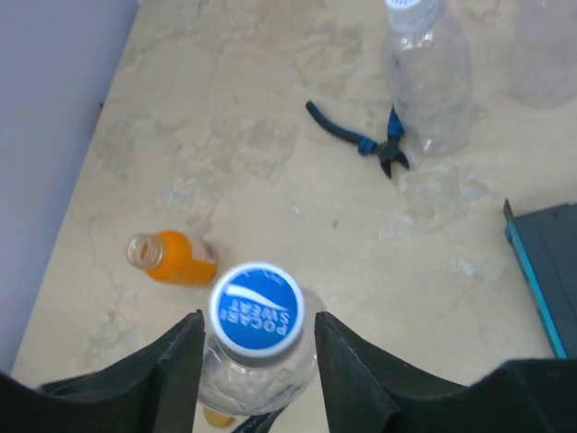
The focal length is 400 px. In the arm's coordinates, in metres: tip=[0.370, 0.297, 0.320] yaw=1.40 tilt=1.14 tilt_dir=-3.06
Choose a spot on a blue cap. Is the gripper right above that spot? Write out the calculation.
Blue cap: pixel (257, 302)
Spot straight below the gripper: (404, 352)
Error right in the image ≈ 0.011 m (measured in the arm's xy plane; from this camera angle, the point appears left of the landing spot)
Error up in the image ≈ 0.004 m
Image right, in the arm's axes = (cos(yaw), sin(yaw)) = (cos(1.40), sin(1.40)) = (0.170, 0.985)
Image up, in the arm's axes = (-sin(yaw), cos(yaw)) = (-0.985, 0.170)
Move = error right × image right + error up × image up = 0.011 × (0.170, 0.985) + 0.004 × (-0.985, 0.170) = (-0.002, 0.012) m
Goal = tip + move = (0.370, 0.297) + (-0.002, 0.012) = (0.368, 0.309) m
Length of the move = √((-0.002)² + 0.012²) = 0.012 m
Lined up (within 0.02 m)? 0.012 < 0.02, so yes
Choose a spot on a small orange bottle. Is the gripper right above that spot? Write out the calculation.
Small orange bottle: pixel (175, 256)
Spot straight below the gripper: (404, 352)
Error right in the image ≈ -0.219 m
Error up in the image ≈ 0.106 m
Image right, in the arm's axes = (cos(yaw), sin(yaw)) = (cos(1.40), sin(1.40)) = (0.170, 0.985)
Image up, in the arm's axes = (-sin(yaw), cos(yaw)) = (-0.985, 0.170)
Move = error right × image right + error up × image up = -0.219 × (0.170, 0.985) + 0.106 × (-0.985, 0.170) = (-0.142, -0.198) m
Goal = tip + move = (0.370, 0.297) + (-0.142, -0.198) = (0.228, 0.099) m
Length of the move = √((-0.142)² + (-0.198)²) = 0.244 m
Lined up (within 0.02 m)? 0.244 ≥ 0.02, so no
